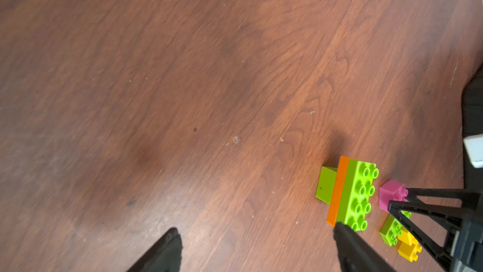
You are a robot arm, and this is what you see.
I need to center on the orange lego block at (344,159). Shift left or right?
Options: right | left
right
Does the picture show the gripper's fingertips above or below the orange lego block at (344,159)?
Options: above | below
below
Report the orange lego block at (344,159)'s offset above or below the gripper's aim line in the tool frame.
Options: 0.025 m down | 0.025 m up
0.025 m down
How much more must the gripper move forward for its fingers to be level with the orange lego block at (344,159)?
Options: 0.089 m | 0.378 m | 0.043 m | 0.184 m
0.089 m
